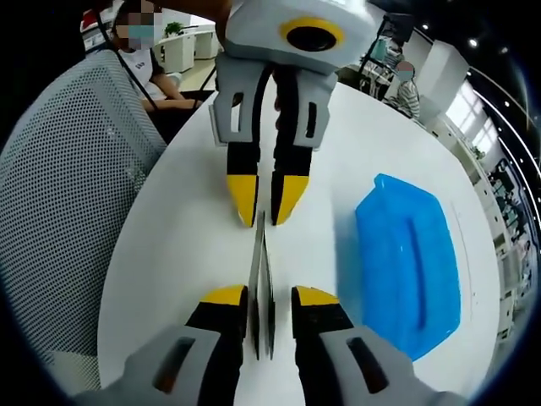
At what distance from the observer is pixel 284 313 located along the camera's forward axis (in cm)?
11.8

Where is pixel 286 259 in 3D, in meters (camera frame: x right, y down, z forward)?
(0.011, 0.044, 0.143)

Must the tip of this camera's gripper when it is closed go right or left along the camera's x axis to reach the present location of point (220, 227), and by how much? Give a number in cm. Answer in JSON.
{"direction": "left", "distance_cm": 4.8}

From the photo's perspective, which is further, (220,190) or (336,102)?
(336,102)

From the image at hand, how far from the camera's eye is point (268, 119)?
0.812ft

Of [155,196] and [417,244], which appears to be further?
[417,244]

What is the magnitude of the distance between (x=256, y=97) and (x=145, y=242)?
0.14 meters

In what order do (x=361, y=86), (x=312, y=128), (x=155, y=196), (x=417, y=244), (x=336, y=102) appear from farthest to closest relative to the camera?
1. (x=361, y=86)
2. (x=336, y=102)
3. (x=417, y=244)
4. (x=155, y=196)
5. (x=312, y=128)

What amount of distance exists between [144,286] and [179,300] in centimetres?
3.2

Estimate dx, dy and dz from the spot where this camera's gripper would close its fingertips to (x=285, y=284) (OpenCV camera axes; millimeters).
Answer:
(6, 0, 6)

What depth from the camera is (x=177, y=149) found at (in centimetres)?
18.4

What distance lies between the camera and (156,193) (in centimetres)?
14.9

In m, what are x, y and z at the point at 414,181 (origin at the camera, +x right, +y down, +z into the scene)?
(0.270, -0.047, 0.257)

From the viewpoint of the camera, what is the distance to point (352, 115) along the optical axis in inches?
13.15

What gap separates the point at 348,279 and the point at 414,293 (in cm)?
10.2

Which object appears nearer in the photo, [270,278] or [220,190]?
[270,278]

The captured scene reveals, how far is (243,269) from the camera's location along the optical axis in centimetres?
13.2

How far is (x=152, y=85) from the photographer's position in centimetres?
51.5

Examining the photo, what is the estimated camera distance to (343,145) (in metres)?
0.25

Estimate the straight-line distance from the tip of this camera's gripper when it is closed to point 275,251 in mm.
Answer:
31

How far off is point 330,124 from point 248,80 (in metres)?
0.23

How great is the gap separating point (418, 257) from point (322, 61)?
0.23 meters

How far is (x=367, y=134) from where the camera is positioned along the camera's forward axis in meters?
0.30

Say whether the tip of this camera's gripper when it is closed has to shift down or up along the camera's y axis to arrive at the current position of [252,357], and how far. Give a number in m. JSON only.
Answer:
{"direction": "down", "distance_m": 0.048}

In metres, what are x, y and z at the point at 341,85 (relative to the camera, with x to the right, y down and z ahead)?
(0.232, -0.407, 0.470)

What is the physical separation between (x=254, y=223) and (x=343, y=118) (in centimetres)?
29.4

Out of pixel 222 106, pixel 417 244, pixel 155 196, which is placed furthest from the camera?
pixel 417 244
